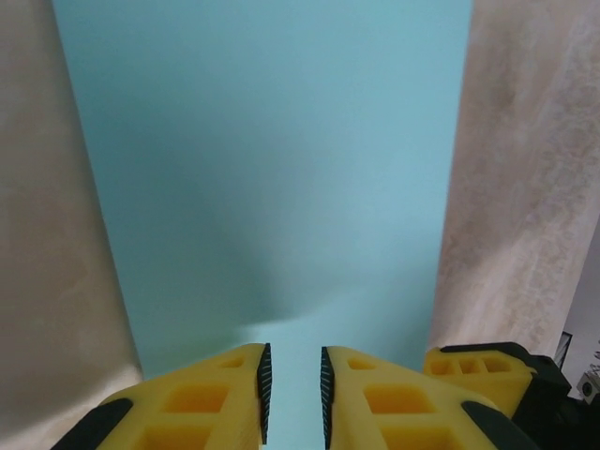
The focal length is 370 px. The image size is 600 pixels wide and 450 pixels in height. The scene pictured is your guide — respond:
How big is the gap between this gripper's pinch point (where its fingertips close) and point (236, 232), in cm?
3.7

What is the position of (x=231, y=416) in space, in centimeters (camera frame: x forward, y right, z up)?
(6.0, -1.0, -3.1)

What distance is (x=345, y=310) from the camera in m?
0.129

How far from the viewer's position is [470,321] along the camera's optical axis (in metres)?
0.253

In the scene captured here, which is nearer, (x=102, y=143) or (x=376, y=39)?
(x=102, y=143)

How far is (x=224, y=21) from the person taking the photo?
0.083 meters

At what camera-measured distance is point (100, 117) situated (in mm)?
73

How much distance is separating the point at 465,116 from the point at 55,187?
0.549 ft

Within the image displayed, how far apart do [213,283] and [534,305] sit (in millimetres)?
386

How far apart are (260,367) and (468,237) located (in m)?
0.171

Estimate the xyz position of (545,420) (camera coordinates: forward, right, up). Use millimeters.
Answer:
(157, 108, -83)

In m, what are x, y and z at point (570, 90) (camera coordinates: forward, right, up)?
(0.262, 0.199, 0.099)

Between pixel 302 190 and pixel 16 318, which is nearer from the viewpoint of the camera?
pixel 16 318

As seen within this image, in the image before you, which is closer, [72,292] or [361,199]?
[72,292]

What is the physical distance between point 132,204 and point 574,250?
0.505 m

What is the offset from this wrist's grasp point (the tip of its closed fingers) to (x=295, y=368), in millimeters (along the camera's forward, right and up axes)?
(30, 0, -13)

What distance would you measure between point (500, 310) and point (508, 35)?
208mm

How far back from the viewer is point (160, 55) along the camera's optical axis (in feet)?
0.253

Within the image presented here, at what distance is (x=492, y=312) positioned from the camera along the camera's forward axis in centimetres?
28.3

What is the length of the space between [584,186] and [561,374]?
0.305 m

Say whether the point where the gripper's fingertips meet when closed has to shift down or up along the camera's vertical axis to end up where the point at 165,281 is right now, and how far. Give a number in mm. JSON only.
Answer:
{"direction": "up", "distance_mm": 21}

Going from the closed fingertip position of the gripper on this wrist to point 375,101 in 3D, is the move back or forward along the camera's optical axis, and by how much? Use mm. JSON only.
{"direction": "forward", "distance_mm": 21}

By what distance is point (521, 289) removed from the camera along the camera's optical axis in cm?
32.1

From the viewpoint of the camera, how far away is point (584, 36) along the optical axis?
0.249 meters

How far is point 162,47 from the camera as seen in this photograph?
0.077m

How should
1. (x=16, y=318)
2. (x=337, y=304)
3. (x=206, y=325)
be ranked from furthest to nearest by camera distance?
(x=337, y=304)
(x=206, y=325)
(x=16, y=318)

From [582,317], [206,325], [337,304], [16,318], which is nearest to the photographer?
[16,318]
